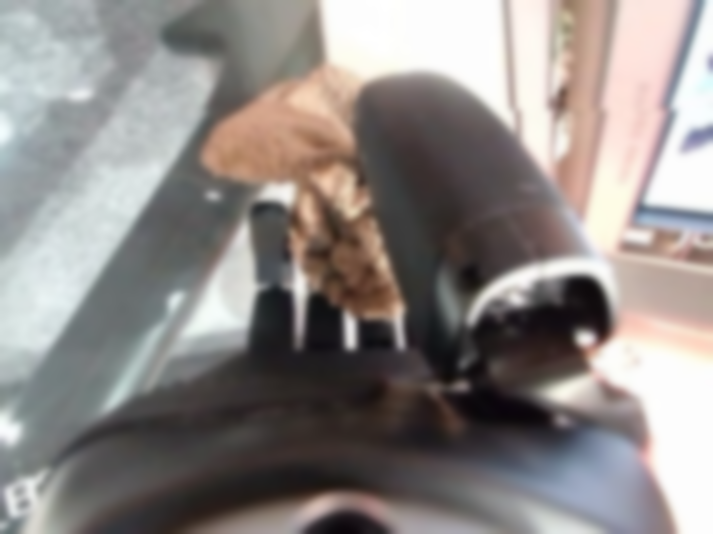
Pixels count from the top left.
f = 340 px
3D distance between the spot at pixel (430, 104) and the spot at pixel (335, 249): 58 millimeters
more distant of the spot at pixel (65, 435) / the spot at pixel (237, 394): The spot at pixel (65, 435)
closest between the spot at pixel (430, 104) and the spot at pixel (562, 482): The spot at pixel (562, 482)
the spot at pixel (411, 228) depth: 59 millimeters
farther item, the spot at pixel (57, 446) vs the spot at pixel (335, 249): The spot at pixel (57, 446)
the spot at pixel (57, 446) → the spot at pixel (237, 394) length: 176 millimeters
